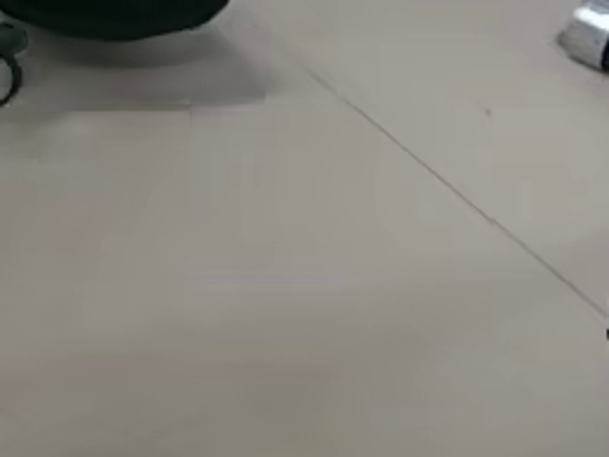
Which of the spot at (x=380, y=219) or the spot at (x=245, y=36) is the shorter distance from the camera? The spot at (x=380, y=219) is nearer.
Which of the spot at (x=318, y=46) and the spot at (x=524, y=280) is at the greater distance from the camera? The spot at (x=318, y=46), it's more distant.
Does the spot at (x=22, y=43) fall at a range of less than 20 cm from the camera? no
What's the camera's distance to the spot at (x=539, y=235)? The spot at (x=539, y=235) sits about 37.8 cm away.
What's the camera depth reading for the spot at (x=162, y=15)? 38.8 cm, roughly.
